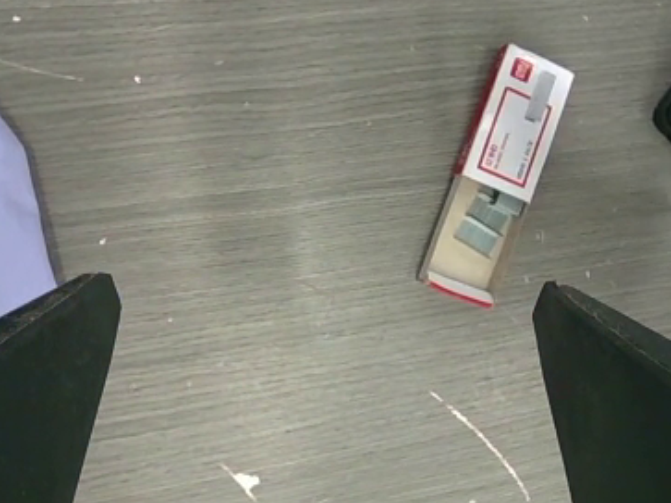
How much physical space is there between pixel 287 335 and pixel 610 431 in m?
0.237

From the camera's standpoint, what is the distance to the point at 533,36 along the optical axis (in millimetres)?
358

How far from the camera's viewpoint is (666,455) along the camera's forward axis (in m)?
0.094

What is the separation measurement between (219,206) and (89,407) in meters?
0.199

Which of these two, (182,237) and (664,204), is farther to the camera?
(664,204)

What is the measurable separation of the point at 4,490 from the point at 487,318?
287 mm

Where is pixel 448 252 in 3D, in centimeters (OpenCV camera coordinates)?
(5.3, 0.0, 34.5)

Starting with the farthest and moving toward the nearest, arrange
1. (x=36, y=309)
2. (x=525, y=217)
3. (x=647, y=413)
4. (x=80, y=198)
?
1. (x=525, y=217)
2. (x=80, y=198)
3. (x=36, y=309)
4. (x=647, y=413)

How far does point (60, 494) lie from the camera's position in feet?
0.399

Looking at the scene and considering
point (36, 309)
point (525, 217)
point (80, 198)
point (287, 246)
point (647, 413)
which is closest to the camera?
point (647, 413)

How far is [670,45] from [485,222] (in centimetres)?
14.4

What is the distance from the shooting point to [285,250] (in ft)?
1.103

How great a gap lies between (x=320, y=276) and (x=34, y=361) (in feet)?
0.771

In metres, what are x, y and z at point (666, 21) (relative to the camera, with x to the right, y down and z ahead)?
(0.175, -0.122, 0.375)

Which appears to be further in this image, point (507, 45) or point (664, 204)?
point (664, 204)

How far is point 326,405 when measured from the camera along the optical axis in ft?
1.133

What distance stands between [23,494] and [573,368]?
0.298ft

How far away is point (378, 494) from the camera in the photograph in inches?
13.93

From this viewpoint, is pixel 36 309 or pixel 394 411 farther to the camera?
pixel 394 411

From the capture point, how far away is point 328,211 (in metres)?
0.340

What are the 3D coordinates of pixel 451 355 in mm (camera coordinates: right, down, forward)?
(57, 51, 358)

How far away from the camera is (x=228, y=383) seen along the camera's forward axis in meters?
0.334

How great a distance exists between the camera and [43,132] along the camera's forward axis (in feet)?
1.013
